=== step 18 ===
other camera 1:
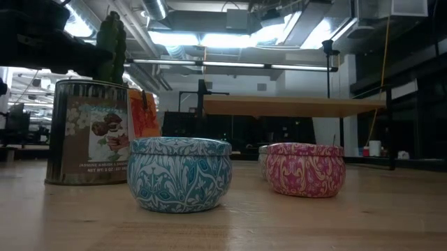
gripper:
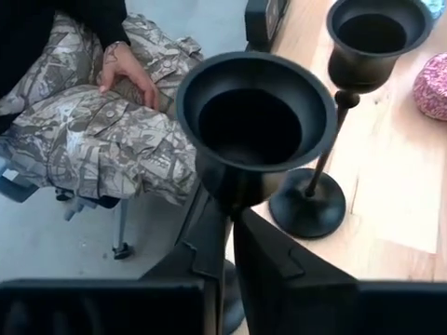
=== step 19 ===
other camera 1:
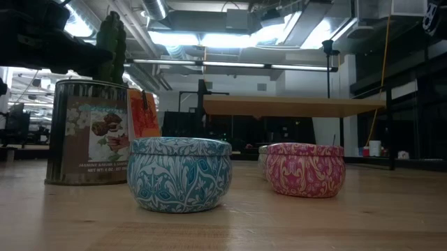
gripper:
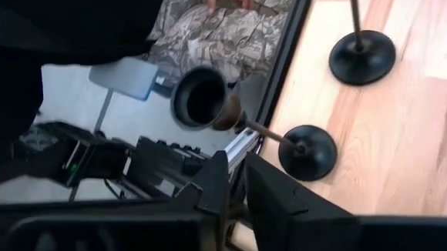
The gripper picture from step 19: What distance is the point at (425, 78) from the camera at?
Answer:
roughly 267 millimeters
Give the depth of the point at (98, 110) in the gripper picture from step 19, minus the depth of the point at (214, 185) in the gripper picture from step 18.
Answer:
1823 millimeters
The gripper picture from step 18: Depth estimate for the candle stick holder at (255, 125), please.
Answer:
roughly 95 millimeters
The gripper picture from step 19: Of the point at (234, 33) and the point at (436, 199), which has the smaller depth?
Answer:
the point at (436, 199)
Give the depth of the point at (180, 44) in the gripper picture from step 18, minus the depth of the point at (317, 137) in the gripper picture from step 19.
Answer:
277 millimeters
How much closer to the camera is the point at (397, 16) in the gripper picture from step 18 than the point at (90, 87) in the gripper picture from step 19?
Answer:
1911 millimeters
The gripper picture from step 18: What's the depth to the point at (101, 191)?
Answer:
roughly 550 millimeters
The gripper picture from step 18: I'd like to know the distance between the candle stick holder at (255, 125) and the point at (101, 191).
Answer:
roughly 516 millimeters
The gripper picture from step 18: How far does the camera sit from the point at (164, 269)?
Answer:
roughly 61 millimeters
